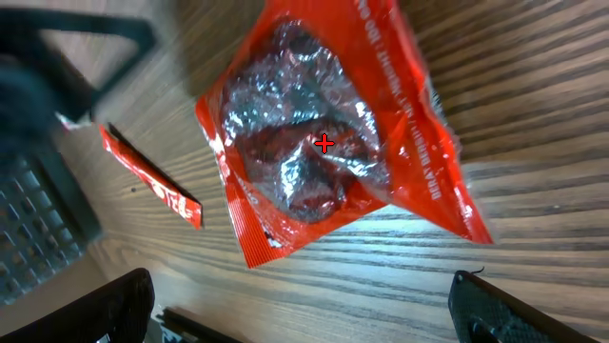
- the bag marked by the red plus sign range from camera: 0.11 meters
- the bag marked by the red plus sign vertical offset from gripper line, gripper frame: up 0.03 meters
